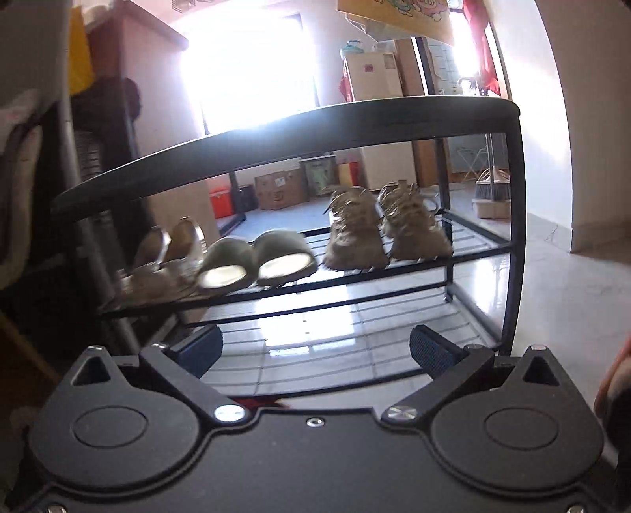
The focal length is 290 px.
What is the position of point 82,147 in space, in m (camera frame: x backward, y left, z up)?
(-0.509, 0.574, 0.276)

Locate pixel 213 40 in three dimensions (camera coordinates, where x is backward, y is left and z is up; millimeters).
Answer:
(-2520, 1183, 2516)

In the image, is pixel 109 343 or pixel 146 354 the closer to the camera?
pixel 146 354

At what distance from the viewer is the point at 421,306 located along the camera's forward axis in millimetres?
748

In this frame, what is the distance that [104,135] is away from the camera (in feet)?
1.875

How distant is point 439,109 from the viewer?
319mm

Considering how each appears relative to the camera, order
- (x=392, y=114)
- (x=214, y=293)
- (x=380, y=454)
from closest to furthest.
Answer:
(x=380, y=454) → (x=392, y=114) → (x=214, y=293)

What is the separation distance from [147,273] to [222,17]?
3.442 m

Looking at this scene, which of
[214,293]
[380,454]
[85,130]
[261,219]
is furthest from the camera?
[261,219]

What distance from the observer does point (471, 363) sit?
0.243ft

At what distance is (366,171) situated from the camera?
2.575 meters

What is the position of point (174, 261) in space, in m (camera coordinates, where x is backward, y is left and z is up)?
(-0.476, 0.249, -0.002)

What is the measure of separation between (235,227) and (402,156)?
159.5 cm

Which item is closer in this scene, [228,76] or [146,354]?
[146,354]

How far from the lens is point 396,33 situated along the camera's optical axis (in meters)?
0.501

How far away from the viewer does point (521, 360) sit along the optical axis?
70mm

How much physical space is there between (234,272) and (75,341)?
66.3cm

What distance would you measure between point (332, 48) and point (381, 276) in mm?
3078

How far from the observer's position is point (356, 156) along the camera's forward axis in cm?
291.9

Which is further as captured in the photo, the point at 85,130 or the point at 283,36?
the point at 283,36

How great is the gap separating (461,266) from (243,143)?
2.826 ft

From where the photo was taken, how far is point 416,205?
44.4cm

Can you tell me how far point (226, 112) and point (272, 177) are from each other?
3.492 ft
